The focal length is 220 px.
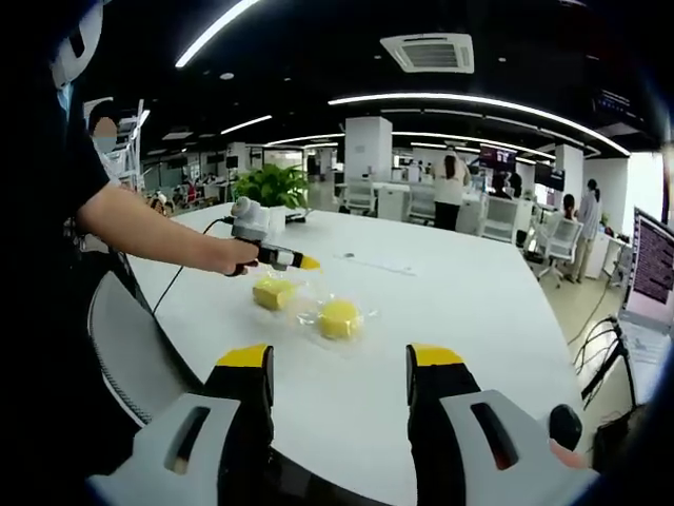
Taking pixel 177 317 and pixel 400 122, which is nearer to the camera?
pixel 177 317

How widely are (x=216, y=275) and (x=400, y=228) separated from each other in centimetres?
87.7

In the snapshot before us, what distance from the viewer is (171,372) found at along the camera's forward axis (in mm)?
263

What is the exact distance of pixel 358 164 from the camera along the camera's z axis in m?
5.523

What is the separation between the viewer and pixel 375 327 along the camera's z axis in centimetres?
42.5

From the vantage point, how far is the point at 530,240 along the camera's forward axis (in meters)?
3.022

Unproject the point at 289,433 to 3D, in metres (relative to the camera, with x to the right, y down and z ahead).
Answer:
(-0.064, 0.238, 0.209)

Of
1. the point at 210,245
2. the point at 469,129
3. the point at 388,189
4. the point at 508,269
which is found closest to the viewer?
the point at 210,245

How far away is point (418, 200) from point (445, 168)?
2.811 ft

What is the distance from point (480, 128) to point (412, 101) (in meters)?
2.488

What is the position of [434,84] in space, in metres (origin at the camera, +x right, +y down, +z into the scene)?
(1.614, -2.781, 2.745)

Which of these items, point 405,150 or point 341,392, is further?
point 405,150

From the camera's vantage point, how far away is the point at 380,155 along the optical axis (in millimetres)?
5324

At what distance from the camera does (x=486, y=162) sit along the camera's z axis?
8.432 ft

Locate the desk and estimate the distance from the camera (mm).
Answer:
(442, 316), 443 mm

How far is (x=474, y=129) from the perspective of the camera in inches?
190.13

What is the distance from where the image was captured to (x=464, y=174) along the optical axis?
2328mm

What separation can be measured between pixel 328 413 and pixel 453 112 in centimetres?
580.4
